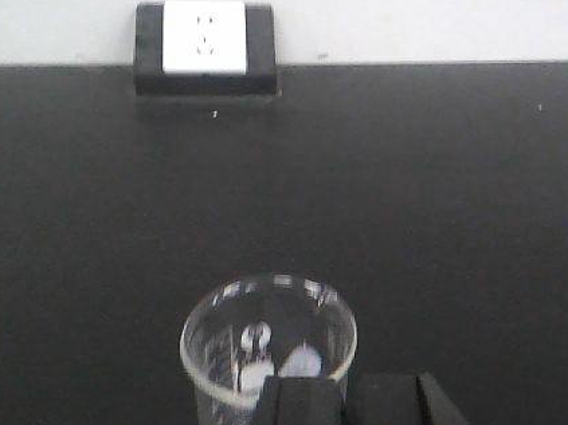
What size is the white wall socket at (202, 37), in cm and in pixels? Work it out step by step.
True span: about 8.6 cm
Edge pixels: (163, 37), (246, 37)
Apparent span = 246 - 163 = 83 px
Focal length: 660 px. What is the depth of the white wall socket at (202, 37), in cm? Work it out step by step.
Distance from the camera = focal length * true span / apparent span = 660 * 8.6 / 83 = 68.4 cm
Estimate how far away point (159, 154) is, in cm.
59.7
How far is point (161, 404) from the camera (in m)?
0.373
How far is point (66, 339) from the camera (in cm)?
41.0
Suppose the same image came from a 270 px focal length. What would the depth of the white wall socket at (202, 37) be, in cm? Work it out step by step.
Distance from the camera = focal length * true span / apparent span = 270 * 8.6 / 83 = 28.0 cm
